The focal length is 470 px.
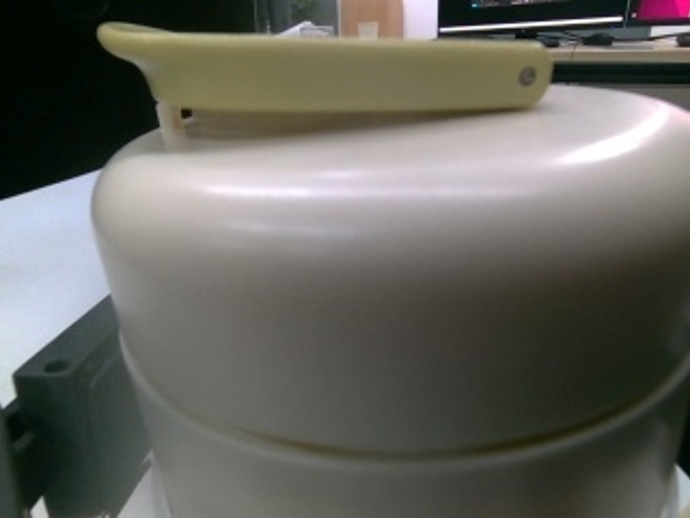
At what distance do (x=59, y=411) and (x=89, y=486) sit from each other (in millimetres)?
13

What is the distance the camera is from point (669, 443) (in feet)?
0.215

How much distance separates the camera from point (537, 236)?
0.139 feet

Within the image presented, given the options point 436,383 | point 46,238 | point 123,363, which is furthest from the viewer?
point 46,238

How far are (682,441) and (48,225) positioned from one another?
19.96 inches

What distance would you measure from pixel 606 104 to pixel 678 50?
133.2cm

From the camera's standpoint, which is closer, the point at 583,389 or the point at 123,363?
the point at 583,389

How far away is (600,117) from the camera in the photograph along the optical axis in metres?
0.057

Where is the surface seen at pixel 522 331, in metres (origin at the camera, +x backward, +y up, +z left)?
(-0.044, -0.007, -0.017)

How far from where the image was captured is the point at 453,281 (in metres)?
0.042

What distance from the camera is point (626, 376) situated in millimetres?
52

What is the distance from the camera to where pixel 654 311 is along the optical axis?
0.050 m

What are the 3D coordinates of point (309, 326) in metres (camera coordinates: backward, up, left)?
(-0.044, -0.006, 0.003)

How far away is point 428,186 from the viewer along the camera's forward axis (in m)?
0.044

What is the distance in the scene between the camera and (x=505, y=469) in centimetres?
5.0

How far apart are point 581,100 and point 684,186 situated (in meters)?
0.022

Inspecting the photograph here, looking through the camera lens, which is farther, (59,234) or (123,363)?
(59,234)

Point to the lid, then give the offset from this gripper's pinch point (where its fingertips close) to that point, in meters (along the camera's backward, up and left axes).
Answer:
(410,292), offset (0.070, 0.003, 0.004)
